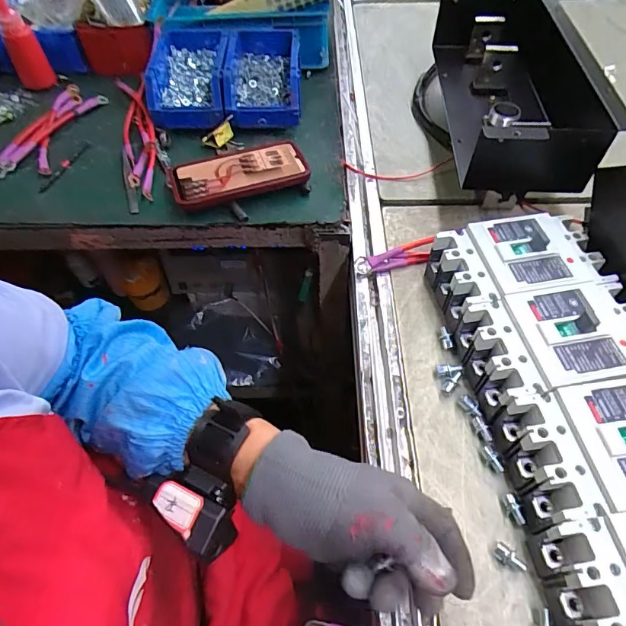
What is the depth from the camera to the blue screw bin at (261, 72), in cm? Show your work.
Edge pixels: (261, 28), (261, 128)
Physical size across the view ≈ 14.4 cm
Apparent size = 128 - 28 = 100 px
Focal length ≈ 450 px
Distance from the camera = focal length * physical size / apparent size = 450 * 14.4 / 100 = 64.8 cm
